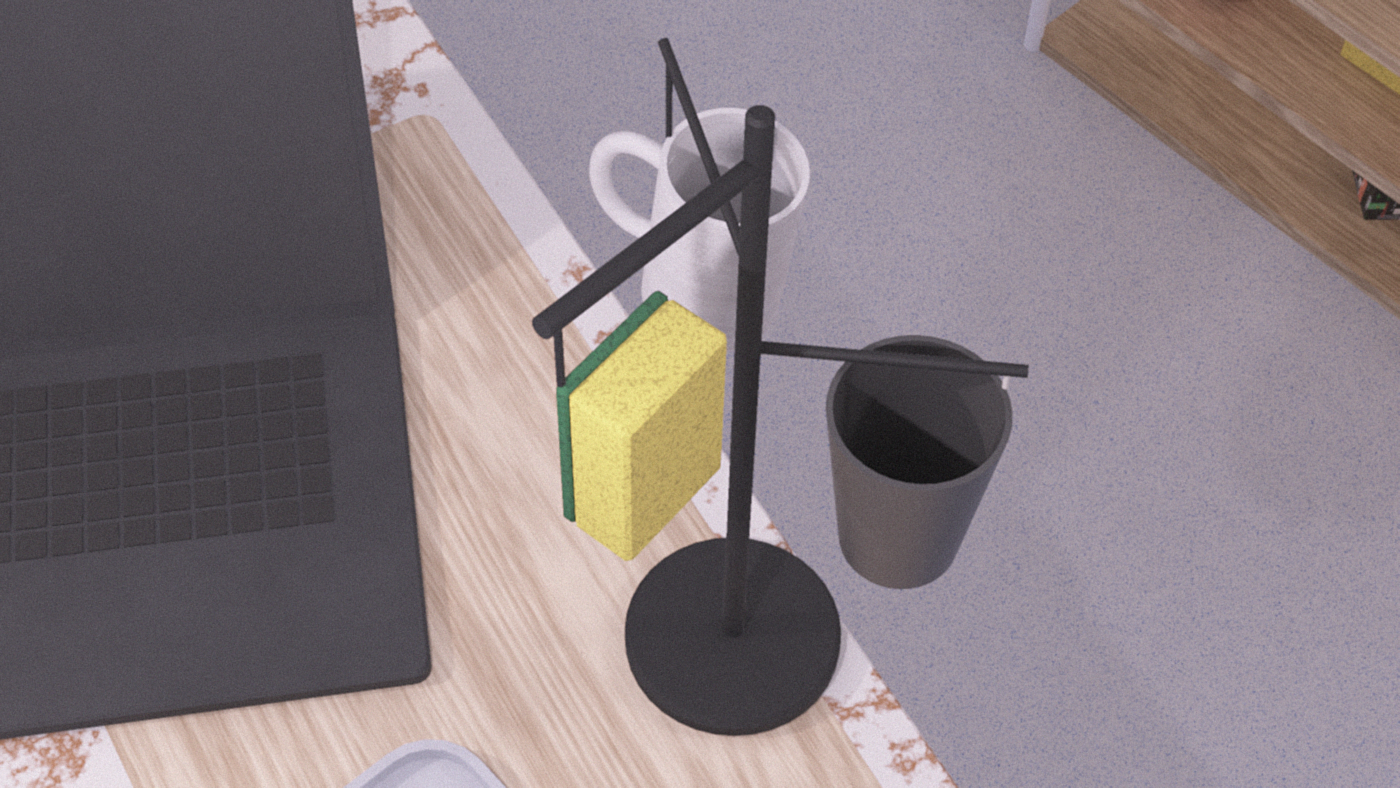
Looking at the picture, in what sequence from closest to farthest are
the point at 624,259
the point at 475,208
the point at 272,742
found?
the point at 624,259 → the point at 272,742 → the point at 475,208

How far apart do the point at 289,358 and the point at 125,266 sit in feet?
0.34

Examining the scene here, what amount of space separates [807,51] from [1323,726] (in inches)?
34.43

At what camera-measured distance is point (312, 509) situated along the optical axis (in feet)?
4.06

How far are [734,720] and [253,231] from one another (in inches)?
15.17

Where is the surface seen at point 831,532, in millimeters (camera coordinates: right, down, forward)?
(118, 124, 2061)

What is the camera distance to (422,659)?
3.902 feet

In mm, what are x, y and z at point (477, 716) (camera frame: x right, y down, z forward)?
(-115, 166, 1185)

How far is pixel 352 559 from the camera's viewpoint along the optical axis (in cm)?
122.2

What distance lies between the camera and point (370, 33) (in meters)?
1.45

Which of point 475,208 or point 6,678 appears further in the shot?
point 475,208

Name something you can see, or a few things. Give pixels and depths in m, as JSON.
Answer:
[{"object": "cup", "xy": [914, 448], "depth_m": 1.049}]

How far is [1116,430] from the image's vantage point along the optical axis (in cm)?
212.7

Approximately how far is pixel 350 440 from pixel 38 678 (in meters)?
0.21

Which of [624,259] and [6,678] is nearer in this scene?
[624,259]

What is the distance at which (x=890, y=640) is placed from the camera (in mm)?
2001

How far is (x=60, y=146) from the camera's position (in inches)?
48.95

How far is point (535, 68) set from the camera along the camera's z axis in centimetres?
236.8
